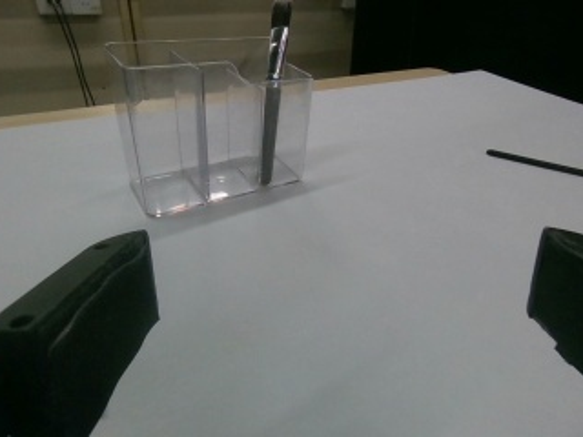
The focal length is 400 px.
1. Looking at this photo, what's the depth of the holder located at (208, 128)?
25.7 cm.
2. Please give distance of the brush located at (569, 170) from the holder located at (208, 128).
34.5 cm.
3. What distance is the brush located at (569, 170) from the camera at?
37.5 cm.
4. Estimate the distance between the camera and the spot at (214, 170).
27.6 cm.
